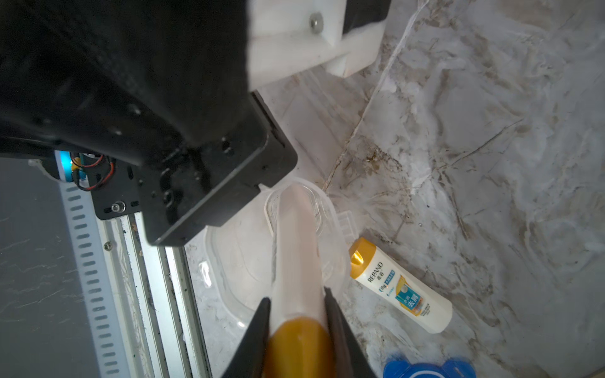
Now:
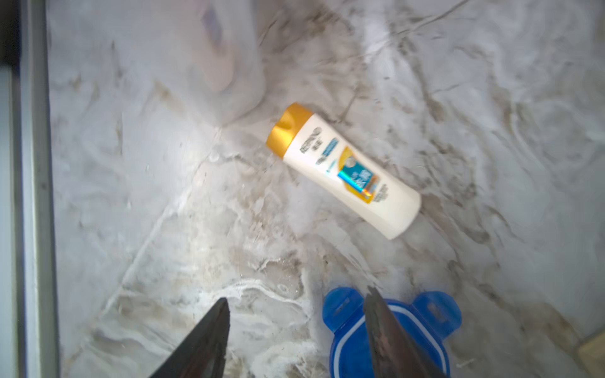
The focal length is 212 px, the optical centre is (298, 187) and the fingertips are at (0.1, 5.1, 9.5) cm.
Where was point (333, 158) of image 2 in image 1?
[392, 286]
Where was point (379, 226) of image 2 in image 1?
[424, 327]
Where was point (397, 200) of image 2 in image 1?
[437, 314]
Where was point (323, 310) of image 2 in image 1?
[384, 372]
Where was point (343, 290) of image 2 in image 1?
[397, 361]
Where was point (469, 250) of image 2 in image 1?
[484, 331]
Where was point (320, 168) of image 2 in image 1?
[382, 292]
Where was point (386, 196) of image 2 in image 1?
[429, 311]
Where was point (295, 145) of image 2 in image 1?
[364, 275]
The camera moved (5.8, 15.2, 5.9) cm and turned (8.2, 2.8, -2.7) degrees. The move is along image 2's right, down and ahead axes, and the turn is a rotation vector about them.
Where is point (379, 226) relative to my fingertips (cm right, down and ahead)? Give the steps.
Match in image 1: (424, 327)
Lens distortion: small, but non-square pixels can throw off triangulation
Estimated depth ≈ 15.4 cm
Right of the camera ≈ 5.9 cm
Down from the camera ≈ 2.6 cm
Offset = (right, down, depth) - fingertips = (5.9, 2.6, 15.4) - (0.1, 5.1, 9.5) = (5.8, -2.5, 5.9) cm
Between the fingers? no
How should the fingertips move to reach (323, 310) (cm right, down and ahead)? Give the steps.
Match in image 1: (384, 372)
Lens distortion: small, but non-square pixels can throw off triangulation
Estimated depth ≈ 15.6 cm
Right of the camera ≈ 1.9 cm
Down from the camera ≈ 8.4 cm
Offset = (right, down, depth) - fingertips = (1.9, 8.4, 15.6) - (0.1, 5.1, 9.5) = (1.8, 3.3, 6.1) cm
Between the fingers? no
